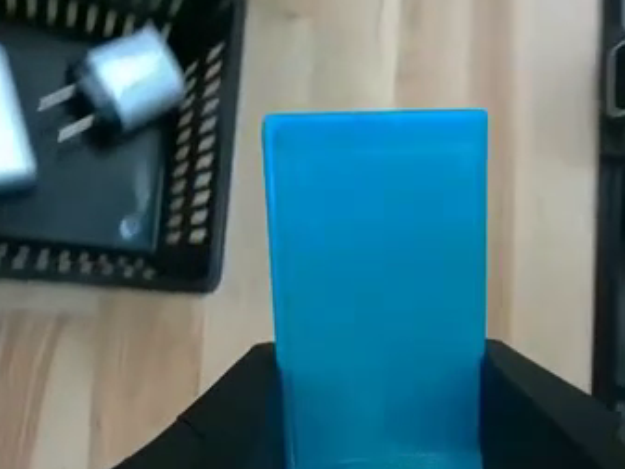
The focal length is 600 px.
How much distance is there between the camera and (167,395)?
0.249 m

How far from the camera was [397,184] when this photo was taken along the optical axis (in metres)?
0.088

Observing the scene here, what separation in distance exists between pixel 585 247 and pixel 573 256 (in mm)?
10

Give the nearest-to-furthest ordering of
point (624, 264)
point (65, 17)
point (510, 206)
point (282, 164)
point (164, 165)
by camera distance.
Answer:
1. point (282, 164)
2. point (65, 17)
3. point (164, 165)
4. point (510, 206)
5. point (624, 264)

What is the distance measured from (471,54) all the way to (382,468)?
27.2cm

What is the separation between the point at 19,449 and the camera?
0.742 feet

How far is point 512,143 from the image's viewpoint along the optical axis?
328 mm

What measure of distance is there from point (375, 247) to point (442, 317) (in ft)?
0.050

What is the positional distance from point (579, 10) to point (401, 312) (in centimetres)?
33.1

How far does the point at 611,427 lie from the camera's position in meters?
0.070

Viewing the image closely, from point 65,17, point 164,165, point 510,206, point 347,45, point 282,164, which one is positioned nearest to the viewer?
point 282,164

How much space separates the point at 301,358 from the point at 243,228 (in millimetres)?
180

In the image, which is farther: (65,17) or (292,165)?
(65,17)

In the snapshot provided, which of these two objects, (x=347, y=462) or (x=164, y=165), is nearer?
(x=347, y=462)

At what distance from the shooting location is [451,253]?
9.0 cm

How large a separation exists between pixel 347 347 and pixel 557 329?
0.921 feet

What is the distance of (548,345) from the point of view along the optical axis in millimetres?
331

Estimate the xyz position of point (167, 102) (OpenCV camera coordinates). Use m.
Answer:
(-0.054, -0.049, 0.230)

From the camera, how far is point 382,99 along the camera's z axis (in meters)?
0.297

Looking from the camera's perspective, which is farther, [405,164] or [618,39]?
[618,39]

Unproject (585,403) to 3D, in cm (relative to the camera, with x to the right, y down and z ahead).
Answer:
(3.6, 2.2, 7.7)

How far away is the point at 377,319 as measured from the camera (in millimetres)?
90

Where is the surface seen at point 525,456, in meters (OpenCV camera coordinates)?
(0.028, 0.029, 0.076)
